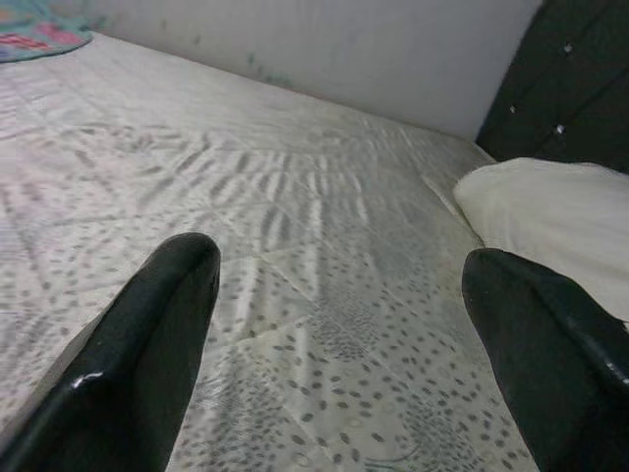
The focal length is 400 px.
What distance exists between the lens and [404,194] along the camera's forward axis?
2.446 ft

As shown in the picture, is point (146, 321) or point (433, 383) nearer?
point (146, 321)

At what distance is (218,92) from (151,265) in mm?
1035

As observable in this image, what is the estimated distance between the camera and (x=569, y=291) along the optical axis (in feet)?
0.24

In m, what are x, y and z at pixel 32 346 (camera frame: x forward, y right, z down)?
(0.262, -0.190, 0.073)

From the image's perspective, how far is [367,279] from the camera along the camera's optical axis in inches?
17.67

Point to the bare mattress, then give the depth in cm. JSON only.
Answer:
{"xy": [324, 296], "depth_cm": 39.9}

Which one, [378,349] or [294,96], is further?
[294,96]

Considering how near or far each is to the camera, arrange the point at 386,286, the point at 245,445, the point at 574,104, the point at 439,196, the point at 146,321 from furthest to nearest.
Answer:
1. the point at 574,104
2. the point at 439,196
3. the point at 386,286
4. the point at 245,445
5. the point at 146,321

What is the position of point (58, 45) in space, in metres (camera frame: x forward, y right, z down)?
(0.967, -0.637, -0.464)

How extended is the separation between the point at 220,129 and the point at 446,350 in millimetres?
589

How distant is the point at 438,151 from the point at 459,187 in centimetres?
41.5

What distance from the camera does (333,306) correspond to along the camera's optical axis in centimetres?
39.0

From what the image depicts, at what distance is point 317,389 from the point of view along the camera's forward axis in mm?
296

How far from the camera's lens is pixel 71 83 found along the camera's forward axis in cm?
76.2

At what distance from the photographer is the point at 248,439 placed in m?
0.25

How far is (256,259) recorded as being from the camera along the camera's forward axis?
1.382ft

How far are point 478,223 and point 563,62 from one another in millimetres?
661

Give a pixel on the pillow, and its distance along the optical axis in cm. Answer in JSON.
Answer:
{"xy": [549, 206], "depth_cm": 53.5}
